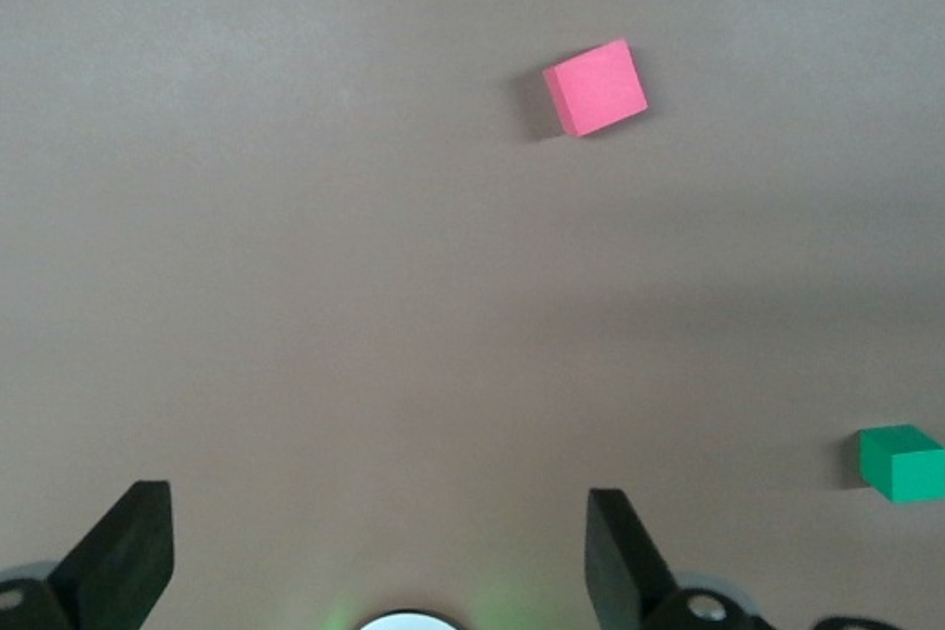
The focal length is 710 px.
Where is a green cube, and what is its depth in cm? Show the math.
Location: (902, 461)
Opposite edges: (904, 425), (904, 501)
Apparent span = 501 - 425 = 76 px
Physical span ≈ 7.2 cm
Depth = focal length × physical span / apparent span = 710 × 7.2 / 76 = 67.3 cm
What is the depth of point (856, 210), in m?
0.632
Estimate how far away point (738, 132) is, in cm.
62.1
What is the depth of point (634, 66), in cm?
61.6
